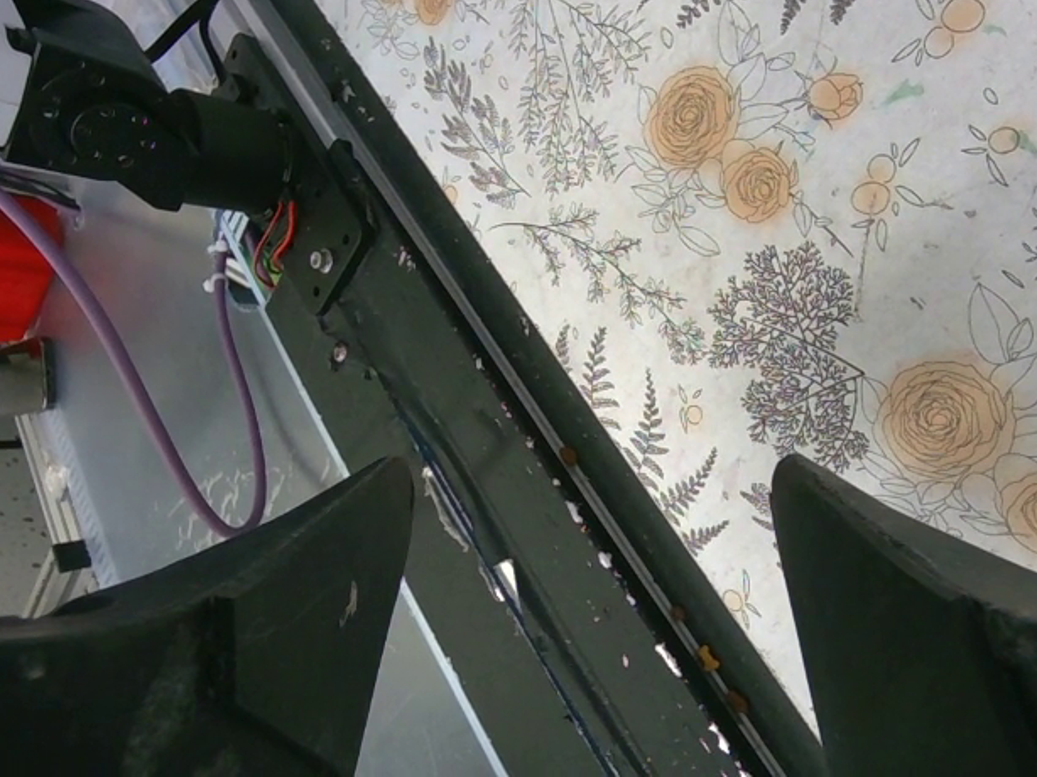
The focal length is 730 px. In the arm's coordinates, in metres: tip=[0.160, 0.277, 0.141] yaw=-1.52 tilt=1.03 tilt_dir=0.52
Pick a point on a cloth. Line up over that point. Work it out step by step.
Cloth: pixel (884, 203)
Going straight down, the gripper lands at: (829, 428)
Offset right in the image ≈ 0.020 m
Offset up in the image ≈ 0.076 m
Image right, in the arm's axes = (cos(yaw), sin(yaw)) = (cos(-1.52), sin(-1.52)) = (0.051, -0.999)
Image up, in the arm's axes = (-sin(yaw), cos(yaw)) = (0.999, 0.051)
Move = offset right × image right + offset up × image up = 0.020 × (0.051, -0.999) + 0.076 × (0.999, 0.051) = (0.077, -0.016) m
New position = tip + move = (0.160, 0.277) + (0.077, -0.016) = (0.237, 0.261) m
Distance to move = √(0.077² + (-0.016)²) = 0.079 m
Lined up to begin with (within 0.02 m)? 0.079 ≥ 0.02, so no
